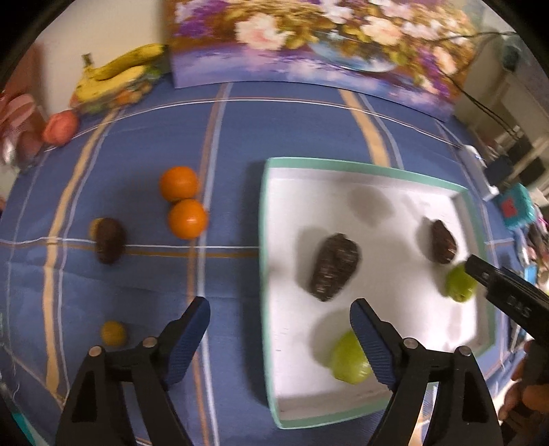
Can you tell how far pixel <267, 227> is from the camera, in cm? 19.1
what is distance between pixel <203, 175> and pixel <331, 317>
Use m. 0.188
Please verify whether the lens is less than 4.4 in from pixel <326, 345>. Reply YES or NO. NO.
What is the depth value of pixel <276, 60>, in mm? 251
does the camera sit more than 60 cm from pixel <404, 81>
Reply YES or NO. NO.
